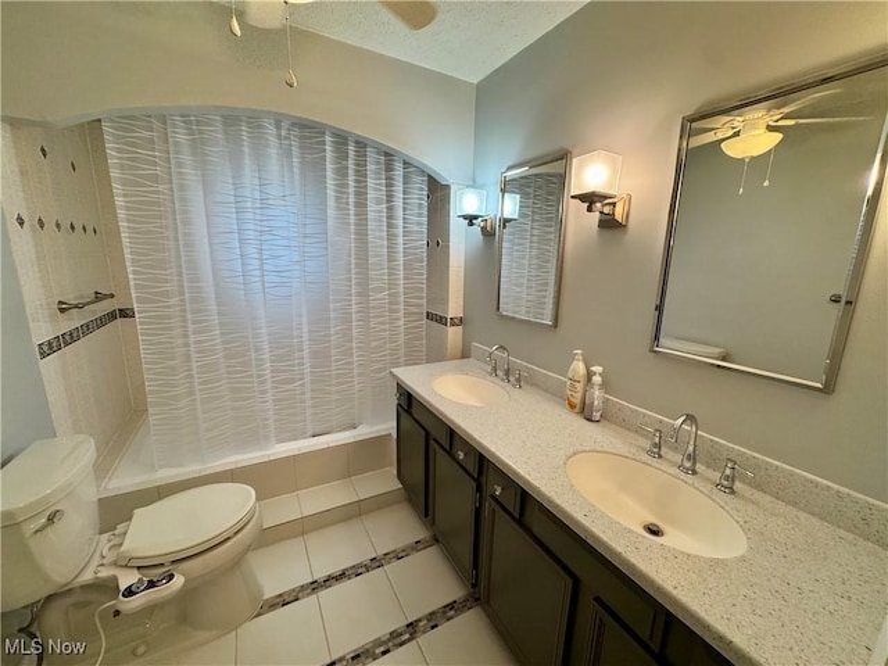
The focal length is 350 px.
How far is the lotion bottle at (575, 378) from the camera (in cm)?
140.4
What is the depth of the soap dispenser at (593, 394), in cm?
133.2
